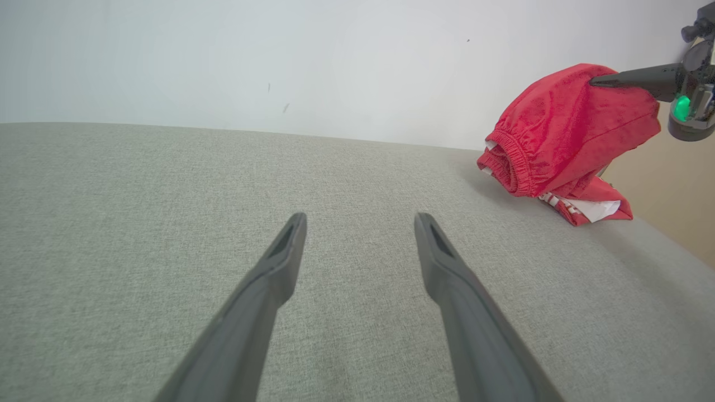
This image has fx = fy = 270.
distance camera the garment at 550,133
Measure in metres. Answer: 0.314 m.
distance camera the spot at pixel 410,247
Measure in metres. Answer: 0.257 m.
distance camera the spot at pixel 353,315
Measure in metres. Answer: 0.192 m.
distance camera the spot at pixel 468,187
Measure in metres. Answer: 0.388 m.
